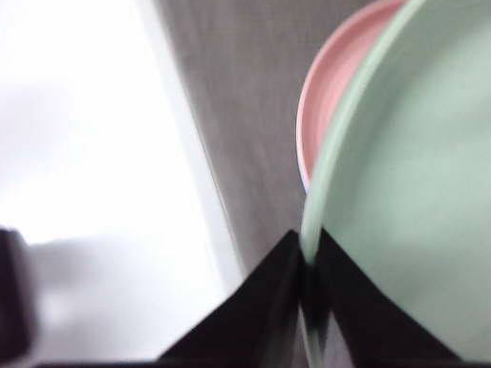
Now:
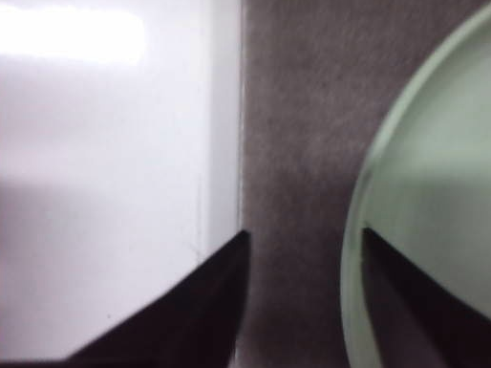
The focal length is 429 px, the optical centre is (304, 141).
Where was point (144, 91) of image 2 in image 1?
[140, 154]
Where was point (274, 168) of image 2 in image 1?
[238, 174]
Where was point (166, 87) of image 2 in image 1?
[153, 147]
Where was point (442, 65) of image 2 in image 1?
[318, 76]
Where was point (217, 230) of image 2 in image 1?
[214, 227]
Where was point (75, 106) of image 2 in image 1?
[99, 178]
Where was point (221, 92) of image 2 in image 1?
[188, 139]
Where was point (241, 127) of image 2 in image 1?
[208, 156]
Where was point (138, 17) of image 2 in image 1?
[124, 112]
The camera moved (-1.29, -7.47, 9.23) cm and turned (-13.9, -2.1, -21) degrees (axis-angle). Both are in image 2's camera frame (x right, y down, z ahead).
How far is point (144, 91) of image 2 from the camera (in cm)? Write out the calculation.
Same point in image 1: (140, 154)
Lens distortion: small
Without the rotation = (140, 154) rotated by (13.9, 2.1, 21) degrees = (177, -8)
Shift in y = -8 − 91 = -99 px
Pixels from centre = -8 − 141 = -149 px
Depth = (focal length × move down − pixels from centre × move ahead) ÷ shift = (429 × (-7.47) − (-149) × 9.23) ÷ (-99) = (-3204.63 − (-1375.27)) ÷ (-99) = -1829.36 ÷ (-99) = 18.5 cm
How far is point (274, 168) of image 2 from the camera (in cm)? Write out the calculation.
Same point in image 1: (238, 174)
Lens distortion: small
Without the rotation = (238, 174) rotated by (13.9, 2.1, 21) degrees = (264, 48)
Shift in y = 48 − 168 = -120 px
Pixels from centre = 48 − 141 = -93 px
Depth = (focal length × move down − pixels from centre × move ahead) ÷ shift = (429 × (-7.47) − (-93) × 9.23) ÷ (-120) = (-3204.63 − (-858.39)) ÷ (-120) = -2346.24 ÷ (-120) = 19.6 cm
